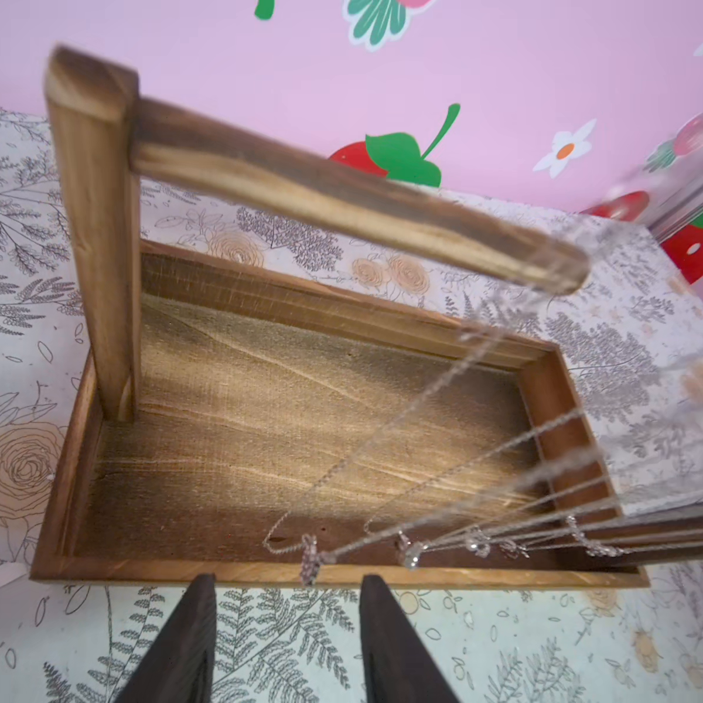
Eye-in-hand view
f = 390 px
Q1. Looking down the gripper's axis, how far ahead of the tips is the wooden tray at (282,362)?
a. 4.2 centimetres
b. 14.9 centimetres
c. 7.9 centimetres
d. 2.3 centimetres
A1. b. 14.9 centimetres

